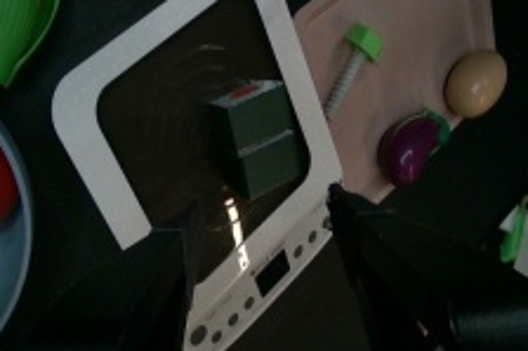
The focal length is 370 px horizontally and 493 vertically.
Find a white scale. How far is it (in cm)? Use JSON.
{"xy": [175, 109], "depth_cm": 23.0}
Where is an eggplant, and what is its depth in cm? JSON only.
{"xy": [413, 147], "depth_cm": 30.5}
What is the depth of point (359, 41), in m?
0.284
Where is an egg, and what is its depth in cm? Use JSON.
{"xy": [477, 78], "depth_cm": 32.9}
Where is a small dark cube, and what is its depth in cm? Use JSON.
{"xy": [258, 133], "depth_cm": 21.6}
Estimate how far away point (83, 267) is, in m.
0.248
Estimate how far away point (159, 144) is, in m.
0.228
